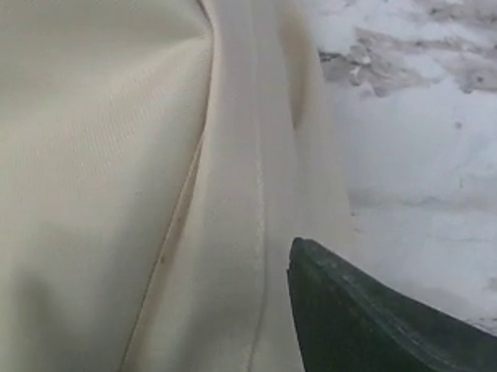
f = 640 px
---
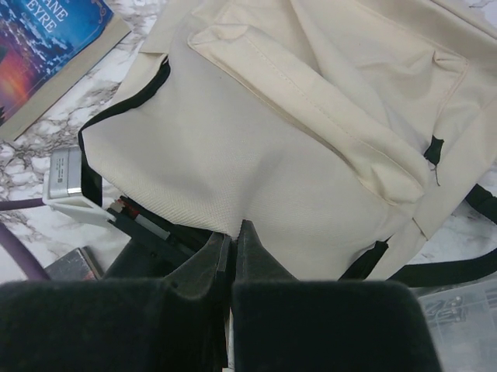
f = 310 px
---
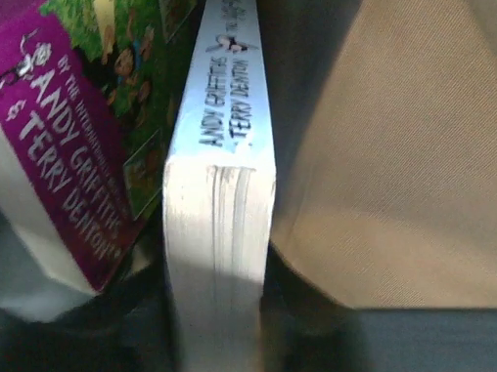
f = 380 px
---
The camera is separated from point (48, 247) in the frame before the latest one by 383 mm.
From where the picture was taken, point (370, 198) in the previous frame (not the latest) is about 274 mm away.
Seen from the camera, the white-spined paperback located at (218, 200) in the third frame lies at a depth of 82 mm.
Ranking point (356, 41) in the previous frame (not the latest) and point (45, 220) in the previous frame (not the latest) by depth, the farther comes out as point (45, 220) in the previous frame (not the latest).
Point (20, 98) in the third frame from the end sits 166 mm from the camera.
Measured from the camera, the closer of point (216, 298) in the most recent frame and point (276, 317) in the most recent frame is point (276, 317) in the most recent frame.
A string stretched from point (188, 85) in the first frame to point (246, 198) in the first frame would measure 31 mm.
